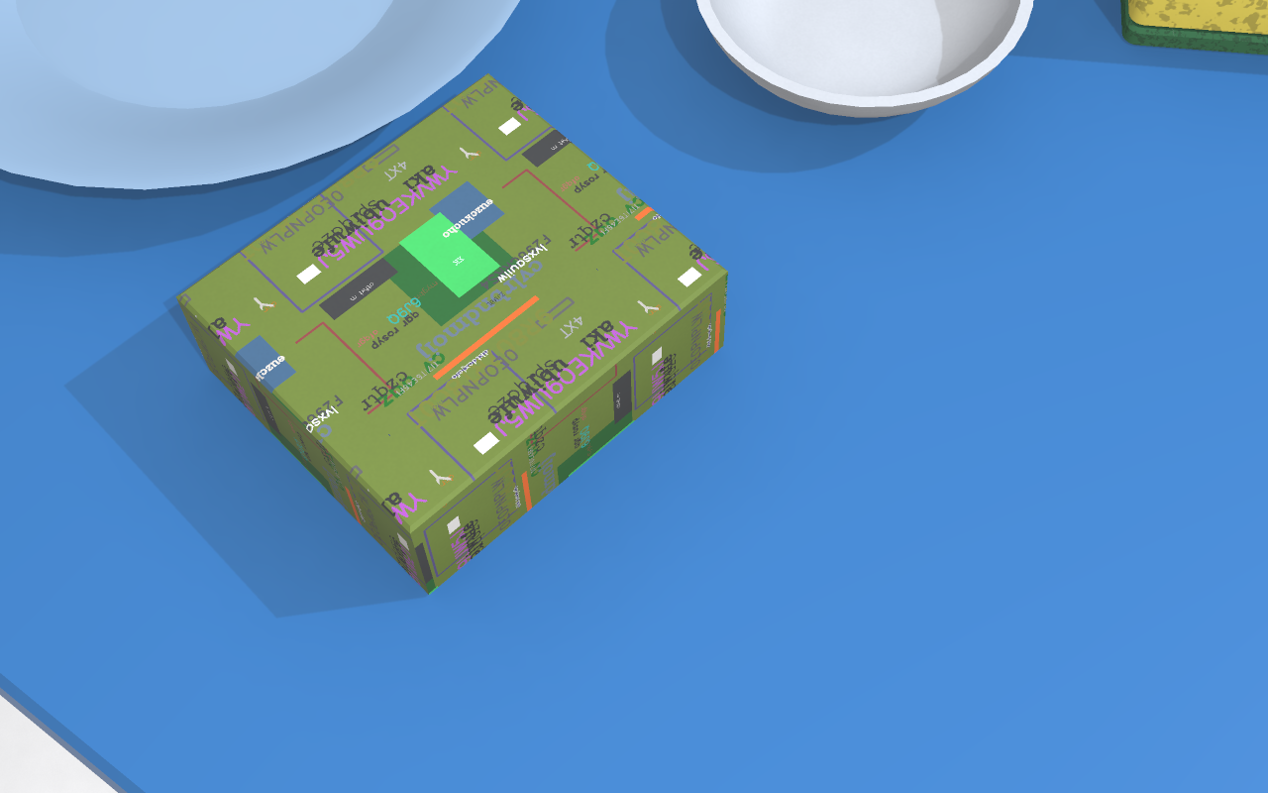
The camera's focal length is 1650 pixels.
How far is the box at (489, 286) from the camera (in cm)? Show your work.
Real size ≈ 8.9 cm
Opposite edges: (292, 454), (616, 180)
Size in pixels = sqrt((616 - 292)^2 + (454 - 180)^2) = 424 px
Distance from the camera = focal length * real size / size in pixels = 1650 * 8.9 / 424 = 34.6 cm
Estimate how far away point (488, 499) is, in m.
0.32
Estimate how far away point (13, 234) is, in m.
0.38
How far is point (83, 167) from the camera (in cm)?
36.4
